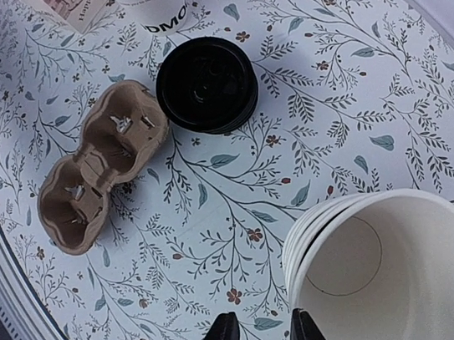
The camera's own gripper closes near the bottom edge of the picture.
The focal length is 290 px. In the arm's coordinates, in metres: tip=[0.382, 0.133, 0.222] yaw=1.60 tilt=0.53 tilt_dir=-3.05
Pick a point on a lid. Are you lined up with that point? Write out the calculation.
Lid: at (206, 78)
Spot straight below the gripper: (268, 244)
Gap right in the picture ≈ -0.054 m
Gap up in the picture ≈ 0.163 m
Picture right, in the arm's axes = (cos(yaw), sin(yaw)) = (cos(1.60), sin(1.60)) = (-0.029, 1.000)
Picture up, in the arm's axes = (-sin(yaw), cos(yaw)) = (-1.000, -0.029)
Move = gap right × picture right + gap up × picture up = -0.054 × (-0.029, 1.000) + 0.163 × (-1.000, -0.029) = (-0.161, -0.059) m
Target = tip + move = (0.382, 0.133) + (-0.161, -0.059) = (0.221, 0.074) m
Length of the move = √((-0.161)² + (-0.059)²) = 0.171 m
Lined up (within 0.02 m)? 0.171 ≥ 0.02, so no
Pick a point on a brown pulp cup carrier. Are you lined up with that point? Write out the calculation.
Brown pulp cup carrier: at (126, 125)
Spot straight below the gripper: (268, 244)
Gap right in the picture ≈ -0.170 m
Gap up in the picture ≈ 0.142 m
Picture right, in the arm's axes = (cos(yaw), sin(yaw)) = (cos(1.60), sin(1.60)) = (-0.029, 1.000)
Picture up, in the arm's axes = (-sin(yaw), cos(yaw)) = (-1.000, -0.029)
Move = gap right × picture right + gap up × picture up = -0.170 × (-0.029, 1.000) + 0.142 × (-1.000, -0.029) = (-0.137, -0.174) m
Target = tip + move = (0.382, 0.133) + (-0.137, -0.174) = (0.245, -0.041) m
Length of the move = √((-0.137)² + (-0.174)²) = 0.221 m
Lined up (within 0.02 m)? 0.221 ≥ 0.02, so no
